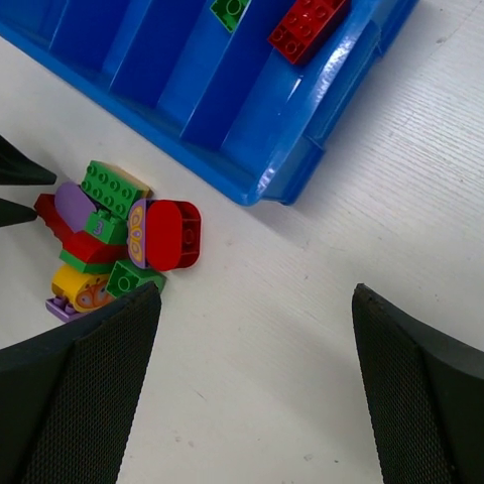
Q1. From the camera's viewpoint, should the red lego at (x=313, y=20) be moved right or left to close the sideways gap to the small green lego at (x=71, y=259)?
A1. left

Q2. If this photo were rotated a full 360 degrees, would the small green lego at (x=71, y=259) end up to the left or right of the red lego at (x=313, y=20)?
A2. left

